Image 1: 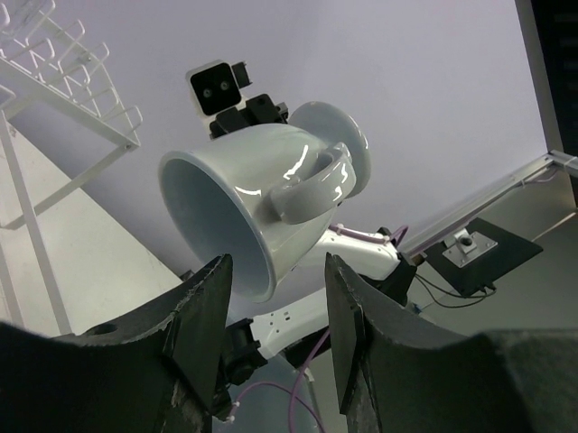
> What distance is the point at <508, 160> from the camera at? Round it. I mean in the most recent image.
89 centimeters.
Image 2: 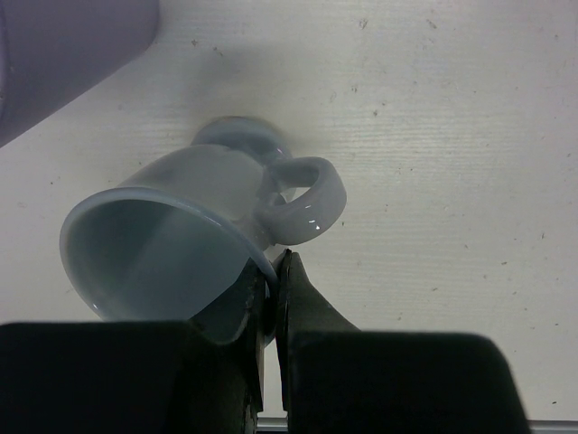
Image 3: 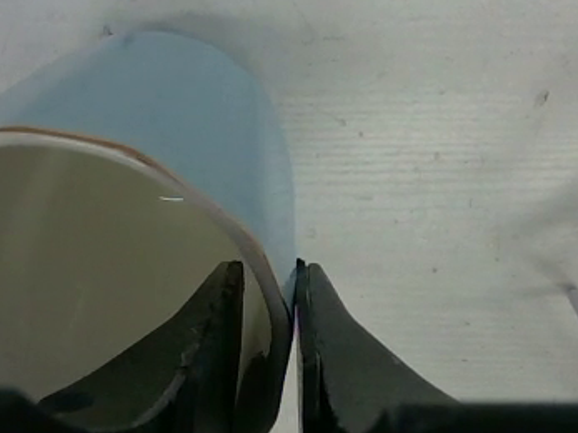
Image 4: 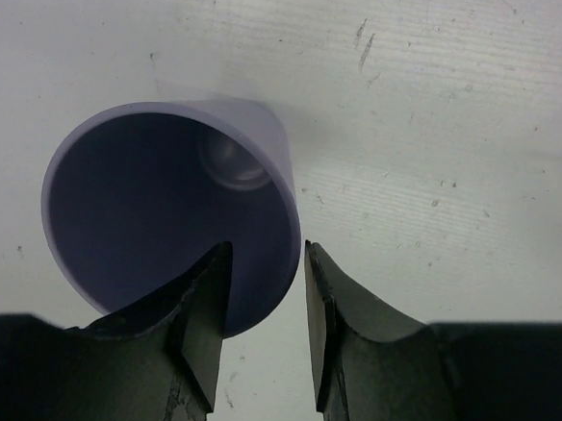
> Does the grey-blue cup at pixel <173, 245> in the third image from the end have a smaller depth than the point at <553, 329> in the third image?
Yep.
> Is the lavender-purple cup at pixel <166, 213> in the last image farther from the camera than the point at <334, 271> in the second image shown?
Nope.
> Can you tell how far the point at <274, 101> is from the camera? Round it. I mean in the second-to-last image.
21 centimeters.
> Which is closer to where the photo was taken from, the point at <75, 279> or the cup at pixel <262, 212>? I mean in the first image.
The cup at pixel <262, 212>.
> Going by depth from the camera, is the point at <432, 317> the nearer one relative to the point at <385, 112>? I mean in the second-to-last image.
Nope.
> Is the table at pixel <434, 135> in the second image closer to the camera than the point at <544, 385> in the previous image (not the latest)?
Yep.
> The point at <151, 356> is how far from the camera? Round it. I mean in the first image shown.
7 centimeters.
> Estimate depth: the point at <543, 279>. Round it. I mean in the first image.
290 centimeters.
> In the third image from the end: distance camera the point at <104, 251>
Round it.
14 centimeters.
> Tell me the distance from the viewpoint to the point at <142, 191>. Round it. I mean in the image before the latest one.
21 centimeters.
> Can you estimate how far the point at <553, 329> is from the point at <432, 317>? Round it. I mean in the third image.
5 centimeters.
